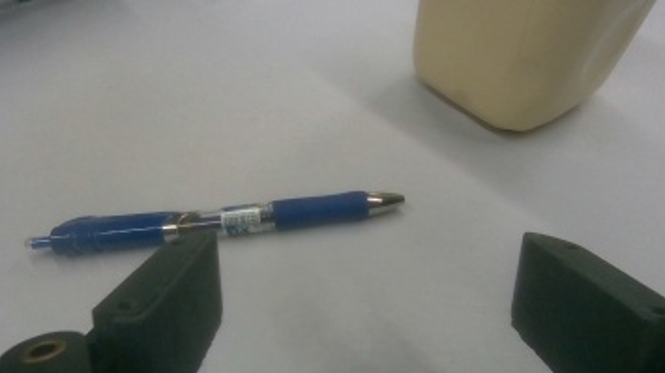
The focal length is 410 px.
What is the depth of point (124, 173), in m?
0.189
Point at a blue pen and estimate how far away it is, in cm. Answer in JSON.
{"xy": [88, 235], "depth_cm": 15.5}
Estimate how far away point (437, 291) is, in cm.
15.1
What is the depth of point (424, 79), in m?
0.221
